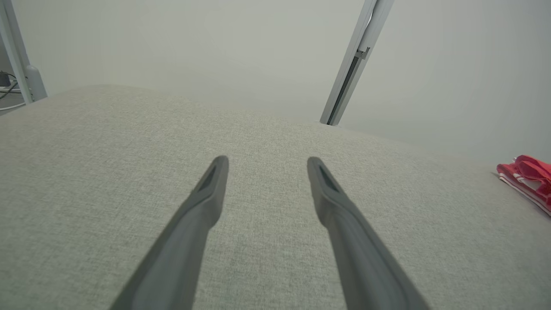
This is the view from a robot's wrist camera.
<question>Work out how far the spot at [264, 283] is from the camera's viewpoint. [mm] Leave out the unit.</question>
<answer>150</answer>
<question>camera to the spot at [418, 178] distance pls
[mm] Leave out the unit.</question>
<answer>312</answer>
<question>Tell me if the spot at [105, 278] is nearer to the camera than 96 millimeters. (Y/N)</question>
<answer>N.</answer>
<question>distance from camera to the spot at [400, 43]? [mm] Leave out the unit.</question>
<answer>608</answer>
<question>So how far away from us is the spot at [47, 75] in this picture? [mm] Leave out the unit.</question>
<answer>663</answer>
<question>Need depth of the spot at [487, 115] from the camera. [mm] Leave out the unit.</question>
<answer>718</answer>
